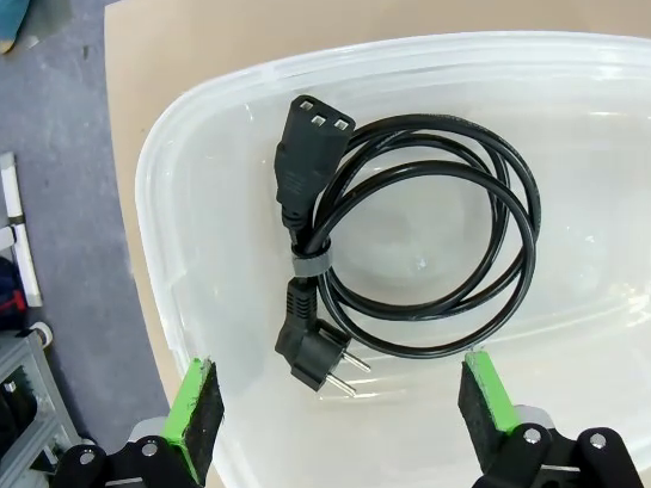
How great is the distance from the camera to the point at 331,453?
0.226m

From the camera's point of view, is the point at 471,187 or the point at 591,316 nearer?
the point at 471,187

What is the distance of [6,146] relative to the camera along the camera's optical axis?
109.6 cm

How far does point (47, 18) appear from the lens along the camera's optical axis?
100.4 centimetres

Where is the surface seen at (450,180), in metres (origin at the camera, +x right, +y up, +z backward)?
(0.072, 0.037, -0.242)

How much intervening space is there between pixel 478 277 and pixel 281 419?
0.137m

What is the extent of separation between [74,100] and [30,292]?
631 millimetres

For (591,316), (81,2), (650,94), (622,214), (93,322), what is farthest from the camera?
(93,322)

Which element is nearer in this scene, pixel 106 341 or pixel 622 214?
pixel 622 214

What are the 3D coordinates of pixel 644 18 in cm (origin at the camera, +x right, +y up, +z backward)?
(22.3, 16.2, -21.6)

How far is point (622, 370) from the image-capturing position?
0.237m

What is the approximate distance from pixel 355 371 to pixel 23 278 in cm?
134.8

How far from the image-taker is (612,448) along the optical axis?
0.266ft

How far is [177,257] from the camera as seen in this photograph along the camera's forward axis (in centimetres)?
14.9

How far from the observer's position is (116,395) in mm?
1305

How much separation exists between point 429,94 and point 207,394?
18.2 cm

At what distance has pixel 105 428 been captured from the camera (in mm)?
1348

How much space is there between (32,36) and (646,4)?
1.471 metres

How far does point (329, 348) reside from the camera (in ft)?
0.760

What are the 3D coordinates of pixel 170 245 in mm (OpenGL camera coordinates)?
(-54, 0, -145)

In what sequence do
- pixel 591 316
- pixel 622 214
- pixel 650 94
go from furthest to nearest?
pixel 591 316, pixel 622 214, pixel 650 94

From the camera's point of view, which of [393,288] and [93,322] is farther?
[93,322]

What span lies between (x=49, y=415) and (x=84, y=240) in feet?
1.992
